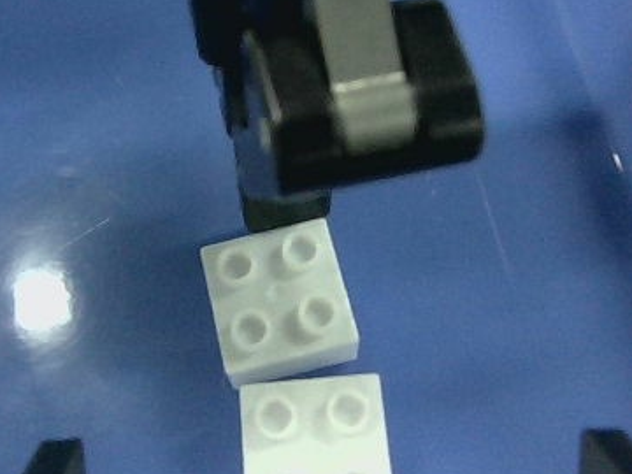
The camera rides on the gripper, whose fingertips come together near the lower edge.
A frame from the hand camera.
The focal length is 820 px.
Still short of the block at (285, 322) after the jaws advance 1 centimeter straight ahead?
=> Yes.
